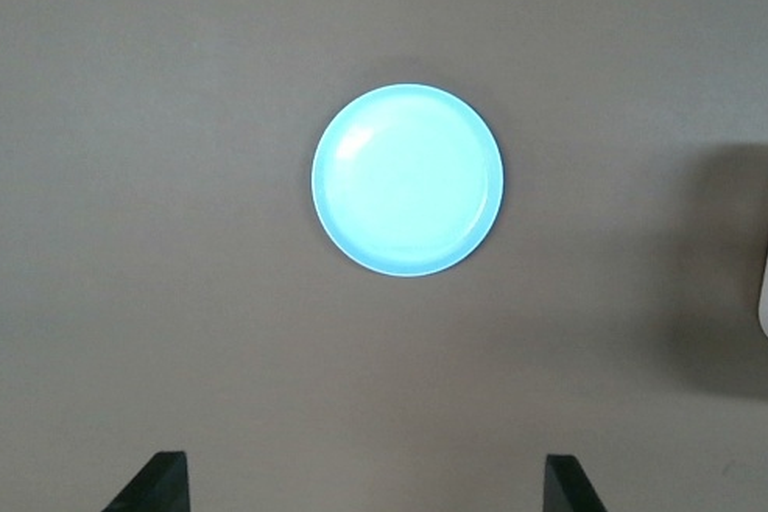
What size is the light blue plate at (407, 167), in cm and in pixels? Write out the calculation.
True size ≈ 18.6 cm
Edge pixels: (407, 84), (407, 276)
Apparent size = 276 - 84 = 192 px
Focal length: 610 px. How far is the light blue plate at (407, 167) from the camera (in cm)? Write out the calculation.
Depth = focal length · true size / apparent size = 610 · 18.6 / 192 = 59.1 cm
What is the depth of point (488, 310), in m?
0.619
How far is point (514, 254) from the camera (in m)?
0.610
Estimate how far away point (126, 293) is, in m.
0.630
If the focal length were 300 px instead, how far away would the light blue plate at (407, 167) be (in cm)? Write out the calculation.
Depth = focal length · true size / apparent size = 300 · 18.6 / 192 = 29.1 cm
